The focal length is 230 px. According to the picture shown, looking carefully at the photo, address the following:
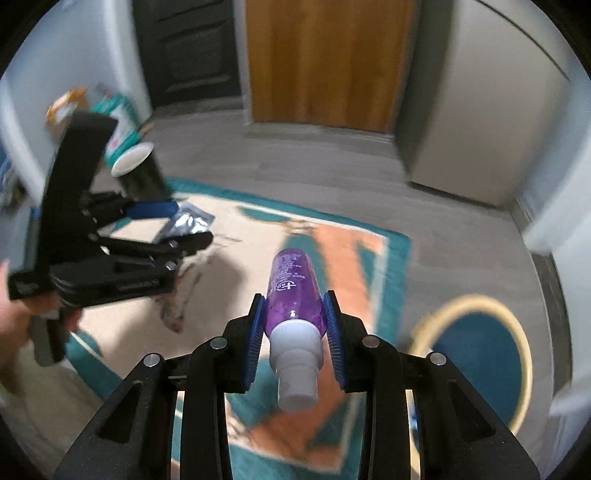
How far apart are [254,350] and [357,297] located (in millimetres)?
215

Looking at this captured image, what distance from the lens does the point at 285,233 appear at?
33.6 centimetres

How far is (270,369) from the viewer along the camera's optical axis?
228 mm

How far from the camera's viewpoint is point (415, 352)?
204 millimetres

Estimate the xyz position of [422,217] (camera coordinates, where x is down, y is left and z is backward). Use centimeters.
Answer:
(-9.0, -42.4, -67.4)

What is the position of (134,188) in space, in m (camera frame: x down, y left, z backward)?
(-0.092, 0.265, -0.297)

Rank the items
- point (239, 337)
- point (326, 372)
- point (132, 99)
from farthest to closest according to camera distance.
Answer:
point (132, 99)
point (326, 372)
point (239, 337)

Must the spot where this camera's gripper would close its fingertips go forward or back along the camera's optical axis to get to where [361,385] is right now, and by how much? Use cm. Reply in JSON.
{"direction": "back", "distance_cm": 6.3}

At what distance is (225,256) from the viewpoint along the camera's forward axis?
316mm

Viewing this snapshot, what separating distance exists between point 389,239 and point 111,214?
349 millimetres

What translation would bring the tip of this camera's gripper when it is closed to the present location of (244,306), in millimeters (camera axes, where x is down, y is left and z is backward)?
(42, 66, -145)

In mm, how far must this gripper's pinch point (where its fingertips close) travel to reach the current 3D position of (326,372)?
147

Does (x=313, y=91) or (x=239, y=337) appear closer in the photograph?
(x=239, y=337)

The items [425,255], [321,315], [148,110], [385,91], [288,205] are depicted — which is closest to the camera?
[321,315]

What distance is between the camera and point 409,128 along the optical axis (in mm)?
707

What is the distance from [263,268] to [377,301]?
6.17 inches

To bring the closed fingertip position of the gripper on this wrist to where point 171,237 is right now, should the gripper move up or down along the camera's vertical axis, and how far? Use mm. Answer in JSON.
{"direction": "up", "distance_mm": 41}

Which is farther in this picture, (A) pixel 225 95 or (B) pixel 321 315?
(A) pixel 225 95

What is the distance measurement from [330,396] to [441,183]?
799 mm

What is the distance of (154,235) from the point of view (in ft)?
1.103

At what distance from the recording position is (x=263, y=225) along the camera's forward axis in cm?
34.5

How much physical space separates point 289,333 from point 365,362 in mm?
32

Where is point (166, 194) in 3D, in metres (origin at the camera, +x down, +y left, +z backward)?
(-0.090, 0.237, -0.362)

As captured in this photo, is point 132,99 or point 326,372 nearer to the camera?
point 326,372

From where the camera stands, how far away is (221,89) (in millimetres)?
1169

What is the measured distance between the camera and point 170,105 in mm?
1245

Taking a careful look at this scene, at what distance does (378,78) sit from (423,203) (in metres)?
0.493
